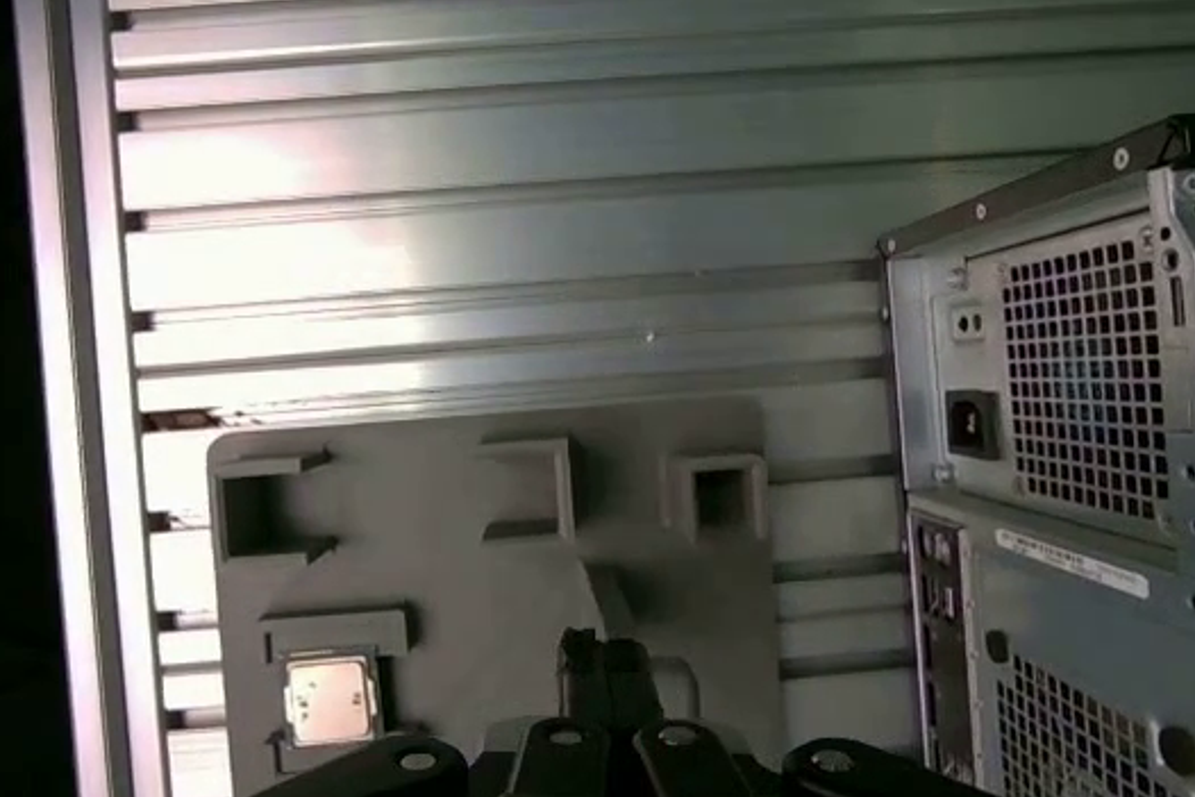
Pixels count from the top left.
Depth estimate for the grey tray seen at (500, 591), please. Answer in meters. ~0.354 m
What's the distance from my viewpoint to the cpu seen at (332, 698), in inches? ~13.4 in
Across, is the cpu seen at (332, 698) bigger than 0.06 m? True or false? false
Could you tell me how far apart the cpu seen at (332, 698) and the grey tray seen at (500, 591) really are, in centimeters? ~7.5 cm
